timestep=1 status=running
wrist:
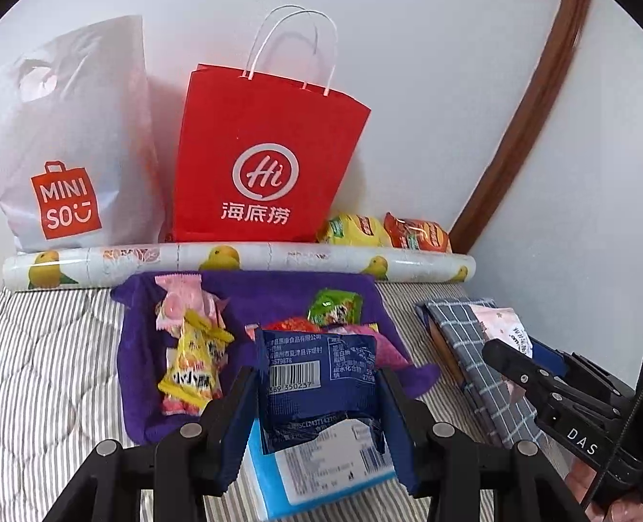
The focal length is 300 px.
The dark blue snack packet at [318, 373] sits 4.2 inches from the camera.
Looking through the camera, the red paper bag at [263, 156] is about 13.6 inches away.
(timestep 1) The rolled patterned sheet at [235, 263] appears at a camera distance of 14.7 inches.
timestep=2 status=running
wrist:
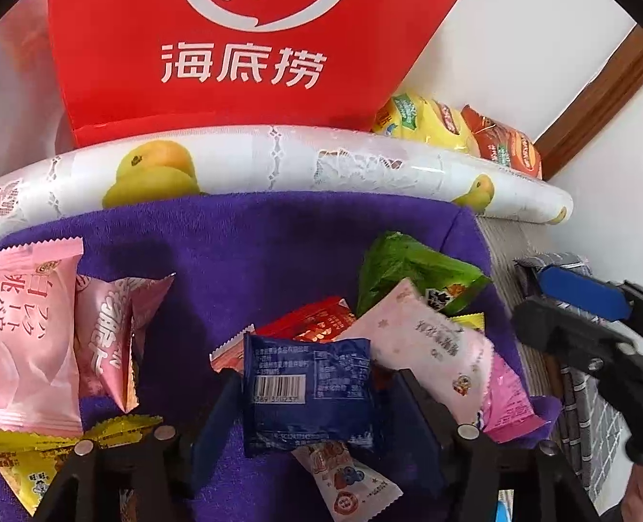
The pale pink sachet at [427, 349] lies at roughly 4.9 inches from the camera.
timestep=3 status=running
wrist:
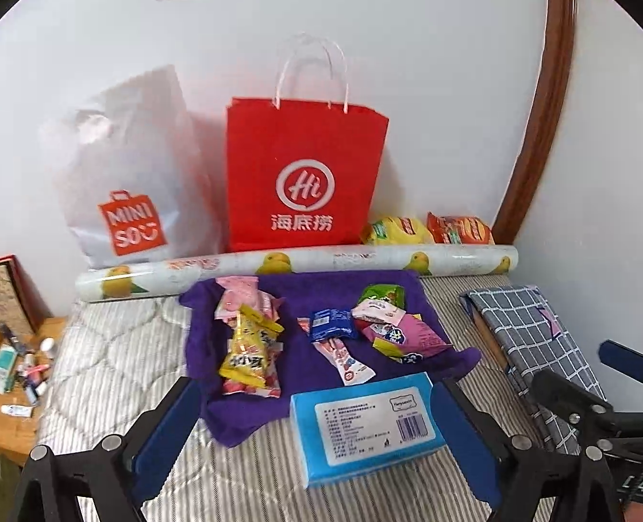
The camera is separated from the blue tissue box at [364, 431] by 9.5 inches.
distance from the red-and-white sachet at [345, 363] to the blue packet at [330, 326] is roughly 2.1 inches
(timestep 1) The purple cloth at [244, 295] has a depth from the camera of 15.2 inches.
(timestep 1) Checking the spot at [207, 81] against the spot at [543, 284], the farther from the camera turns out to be the spot at [543, 284].
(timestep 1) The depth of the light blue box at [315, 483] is 7.5 inches.
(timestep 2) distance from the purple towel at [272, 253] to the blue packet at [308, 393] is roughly 3.7 inches
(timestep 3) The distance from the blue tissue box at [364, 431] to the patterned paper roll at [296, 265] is 10.4 inches.
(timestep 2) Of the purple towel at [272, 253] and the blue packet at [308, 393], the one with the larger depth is the purple towel.
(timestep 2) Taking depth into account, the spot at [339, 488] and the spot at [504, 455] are 3.7 inches apart.
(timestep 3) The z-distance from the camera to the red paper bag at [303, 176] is 16.4 inches.
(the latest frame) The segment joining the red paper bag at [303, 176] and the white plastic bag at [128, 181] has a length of 9.7 inches.
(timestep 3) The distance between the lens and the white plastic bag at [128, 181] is 12.5 inches.
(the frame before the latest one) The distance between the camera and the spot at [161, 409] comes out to 4.7 inches.
